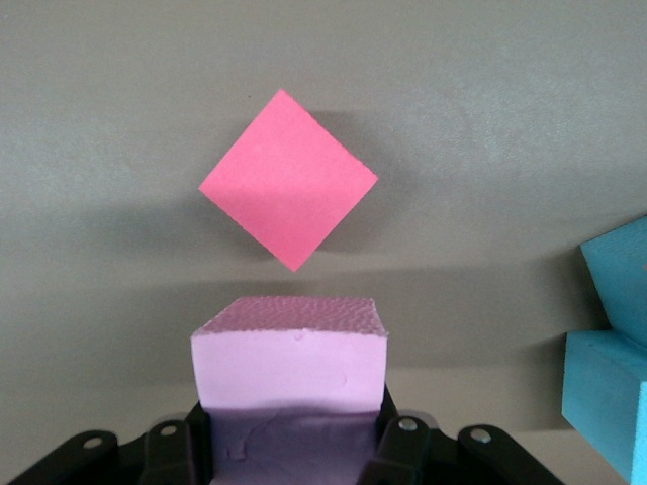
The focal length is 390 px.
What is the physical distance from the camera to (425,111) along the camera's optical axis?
22.6cm

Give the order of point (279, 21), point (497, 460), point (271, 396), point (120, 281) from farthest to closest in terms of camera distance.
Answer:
point (120, 281), point (279, 21), point (271, 396), point (497, 460)

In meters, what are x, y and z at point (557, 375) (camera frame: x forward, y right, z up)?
(0.253, 0.151, -0.086)

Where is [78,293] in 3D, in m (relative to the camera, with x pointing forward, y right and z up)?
(0.250, -0.160, -0.032)

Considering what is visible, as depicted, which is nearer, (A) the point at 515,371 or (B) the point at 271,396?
(B) the point at 271,396

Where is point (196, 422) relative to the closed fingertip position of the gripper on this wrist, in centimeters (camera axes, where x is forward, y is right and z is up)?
(-4.4, -2.9, 0.5)

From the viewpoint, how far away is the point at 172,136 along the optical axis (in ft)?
0.760

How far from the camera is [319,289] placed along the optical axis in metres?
0.247

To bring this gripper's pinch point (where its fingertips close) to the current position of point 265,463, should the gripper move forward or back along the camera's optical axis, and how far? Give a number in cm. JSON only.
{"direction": "back", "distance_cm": 4.1}

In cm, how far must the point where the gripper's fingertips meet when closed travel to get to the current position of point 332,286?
9.0

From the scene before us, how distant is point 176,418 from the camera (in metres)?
0.117

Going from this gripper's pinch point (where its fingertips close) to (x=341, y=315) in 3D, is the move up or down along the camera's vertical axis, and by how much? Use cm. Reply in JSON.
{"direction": "up", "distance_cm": 3.5}

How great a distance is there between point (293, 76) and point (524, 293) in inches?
7.58

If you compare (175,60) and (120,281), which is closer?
(175,60)

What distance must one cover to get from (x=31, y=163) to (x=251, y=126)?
0.160 metres

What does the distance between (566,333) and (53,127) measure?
1.125 ft

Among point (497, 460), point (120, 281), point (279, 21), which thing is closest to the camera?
point (497, 460)

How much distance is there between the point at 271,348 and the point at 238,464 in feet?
0.136

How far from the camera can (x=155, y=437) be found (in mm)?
109

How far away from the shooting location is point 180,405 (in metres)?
0.263

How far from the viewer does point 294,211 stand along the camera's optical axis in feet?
0.585

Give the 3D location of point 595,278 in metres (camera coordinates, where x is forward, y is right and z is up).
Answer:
(0.237, 0.165, -0.021)

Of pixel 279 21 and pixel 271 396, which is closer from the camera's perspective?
pixel 271 396

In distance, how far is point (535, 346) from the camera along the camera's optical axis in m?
0.250

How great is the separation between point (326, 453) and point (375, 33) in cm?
21.0

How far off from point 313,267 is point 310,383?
13.0 centimetres

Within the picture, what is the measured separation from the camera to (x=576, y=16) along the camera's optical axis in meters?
0.215
